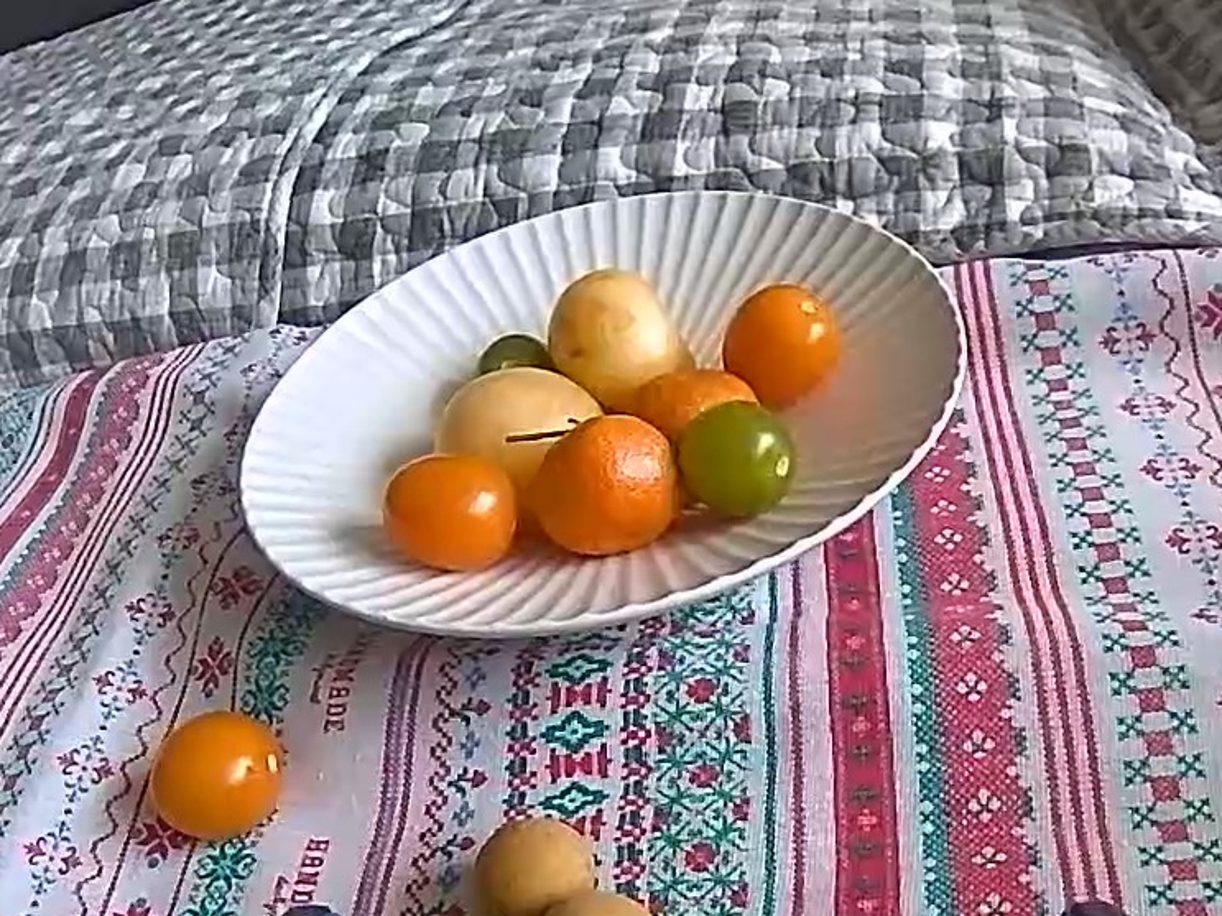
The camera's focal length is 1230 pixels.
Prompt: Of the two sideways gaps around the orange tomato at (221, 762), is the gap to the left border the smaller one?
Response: Yes.

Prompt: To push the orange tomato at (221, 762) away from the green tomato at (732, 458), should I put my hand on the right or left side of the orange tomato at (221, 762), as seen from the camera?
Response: Right.

